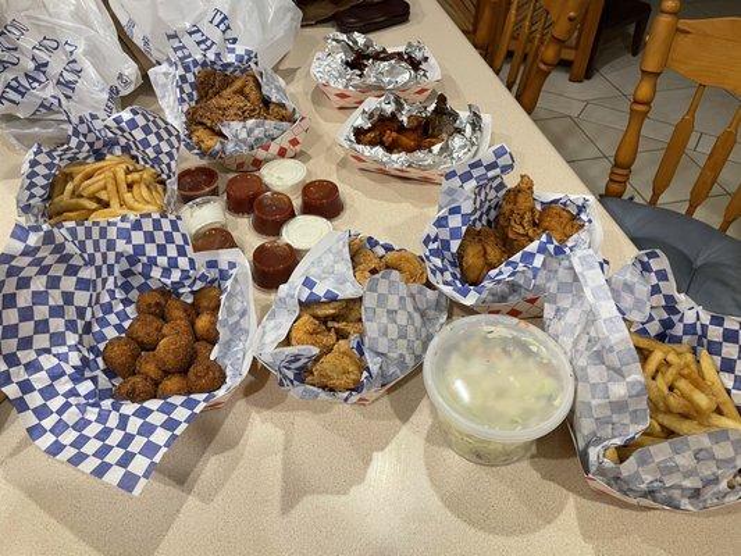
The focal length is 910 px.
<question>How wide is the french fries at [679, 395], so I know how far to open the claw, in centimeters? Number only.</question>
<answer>13.5</answer>
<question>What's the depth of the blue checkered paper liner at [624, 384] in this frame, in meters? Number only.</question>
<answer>0.875</answer>
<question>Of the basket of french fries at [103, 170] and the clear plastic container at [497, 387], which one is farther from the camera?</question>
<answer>basket of french fries</answer>
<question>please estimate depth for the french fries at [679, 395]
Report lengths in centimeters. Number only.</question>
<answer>90.2</answer>
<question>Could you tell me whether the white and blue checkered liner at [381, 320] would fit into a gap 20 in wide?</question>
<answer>yes</answer>
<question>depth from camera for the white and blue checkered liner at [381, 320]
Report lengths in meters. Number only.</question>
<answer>0.953</answer>
